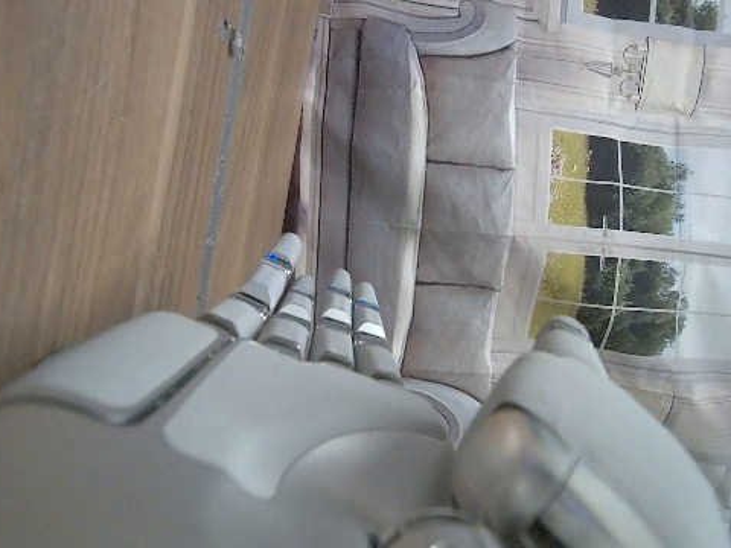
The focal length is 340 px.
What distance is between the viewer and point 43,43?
0.134 metres

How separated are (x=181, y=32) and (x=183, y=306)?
170 millimetres

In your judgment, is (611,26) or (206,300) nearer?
(206,300)

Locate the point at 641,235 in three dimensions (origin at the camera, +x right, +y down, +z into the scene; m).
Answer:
(0.468, -0.061, 0.534)

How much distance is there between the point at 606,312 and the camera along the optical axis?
0.535m

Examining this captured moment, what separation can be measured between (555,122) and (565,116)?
0.075 feet

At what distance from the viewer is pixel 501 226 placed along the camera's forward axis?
53.6cm

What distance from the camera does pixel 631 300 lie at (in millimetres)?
533

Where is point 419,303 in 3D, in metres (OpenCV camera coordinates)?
(0.096, 0.048, 0.581)

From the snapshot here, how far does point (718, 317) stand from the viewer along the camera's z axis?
54.4cm

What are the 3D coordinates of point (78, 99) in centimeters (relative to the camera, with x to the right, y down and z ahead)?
(-11.7, -6.6, 15.2)

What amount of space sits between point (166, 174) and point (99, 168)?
5.6cm

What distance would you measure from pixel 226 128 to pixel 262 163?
115 millimetres

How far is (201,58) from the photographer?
241 millimetres

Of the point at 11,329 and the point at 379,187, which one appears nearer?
the point at 11,329

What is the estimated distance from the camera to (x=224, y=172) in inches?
12.14

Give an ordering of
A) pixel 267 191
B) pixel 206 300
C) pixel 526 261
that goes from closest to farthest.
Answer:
pixel 206 300 → pixel 267 191 → pixel 526 261

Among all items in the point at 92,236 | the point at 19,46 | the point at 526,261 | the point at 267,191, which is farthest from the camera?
the point at 526,261

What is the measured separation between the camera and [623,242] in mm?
532

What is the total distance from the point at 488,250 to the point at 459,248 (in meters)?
0.048

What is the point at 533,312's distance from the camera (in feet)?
1.857

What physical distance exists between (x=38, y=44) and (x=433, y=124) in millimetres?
490

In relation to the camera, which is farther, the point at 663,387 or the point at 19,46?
the point at 663,387
